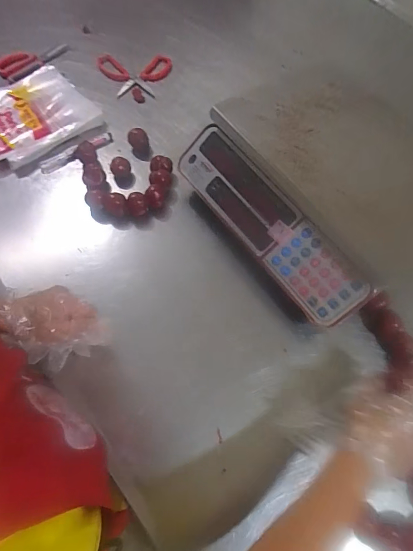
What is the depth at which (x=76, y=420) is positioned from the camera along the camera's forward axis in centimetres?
35.4

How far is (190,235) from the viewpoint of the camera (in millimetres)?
570

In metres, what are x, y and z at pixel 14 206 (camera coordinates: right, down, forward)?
(-0.324, -0.113, 0.568)

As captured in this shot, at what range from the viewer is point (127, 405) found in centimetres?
43.7

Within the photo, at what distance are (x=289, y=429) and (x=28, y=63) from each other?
812 millimetres

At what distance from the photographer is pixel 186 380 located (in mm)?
461

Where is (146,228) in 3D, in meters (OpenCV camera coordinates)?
(-0.099, -0.074, 0.561)

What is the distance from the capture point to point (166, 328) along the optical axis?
19.53 inches

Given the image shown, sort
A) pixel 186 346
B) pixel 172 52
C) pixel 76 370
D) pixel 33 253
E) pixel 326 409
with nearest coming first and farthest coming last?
1. pixel 326 409
2. pixel 76 370
3. pixel 186 346
4. pixel 33 253
5. pixel 172 52

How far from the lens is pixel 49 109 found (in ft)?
2.10

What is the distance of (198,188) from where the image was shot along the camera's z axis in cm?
53.9

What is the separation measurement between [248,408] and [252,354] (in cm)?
7.5

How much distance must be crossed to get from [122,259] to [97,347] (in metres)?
0.15

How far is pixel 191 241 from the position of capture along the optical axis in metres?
0.57

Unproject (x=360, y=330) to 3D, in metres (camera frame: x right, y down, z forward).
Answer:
(0.231, 0.084, 0.504)

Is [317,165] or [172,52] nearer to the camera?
[317,165]

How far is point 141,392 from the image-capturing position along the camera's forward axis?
448 mm

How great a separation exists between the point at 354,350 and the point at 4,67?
81.9cm

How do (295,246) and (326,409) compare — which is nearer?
(326,409)

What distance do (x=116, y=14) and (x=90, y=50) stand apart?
237mm

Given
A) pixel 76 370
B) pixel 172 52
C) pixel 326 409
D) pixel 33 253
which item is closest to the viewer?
pixel 326 409

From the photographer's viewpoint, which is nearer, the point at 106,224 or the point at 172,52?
the point at 106,224

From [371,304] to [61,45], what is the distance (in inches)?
31.70
